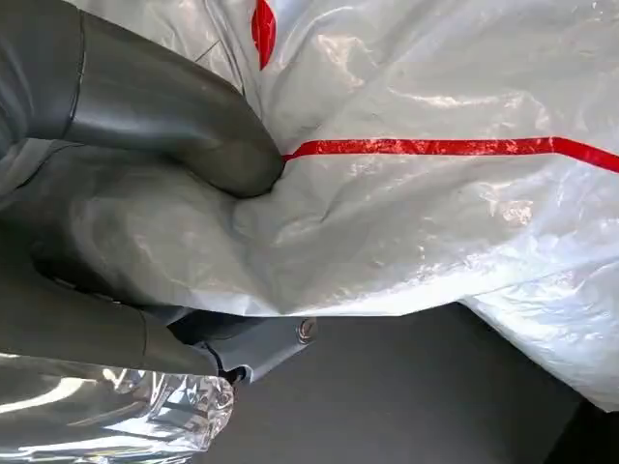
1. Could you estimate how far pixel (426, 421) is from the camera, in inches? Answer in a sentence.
Pixel (426, 421) is at a depth of 10.0 in.
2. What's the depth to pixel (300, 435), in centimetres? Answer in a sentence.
In this image, the depth of pixel (300, 435) is roughly 21.7 cm.
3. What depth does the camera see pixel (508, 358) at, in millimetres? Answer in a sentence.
Pixel (508, 358) sits 289 mm from the camera.
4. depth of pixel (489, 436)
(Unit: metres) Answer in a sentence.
Measured from the camera, pixel (489, 436) is 0.276 m away.
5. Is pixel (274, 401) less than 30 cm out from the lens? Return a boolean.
true
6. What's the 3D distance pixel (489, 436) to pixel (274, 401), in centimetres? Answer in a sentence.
Taking depth into account, pixel (489, 436) and pixel (274, 401) are 15.5 cm apart.
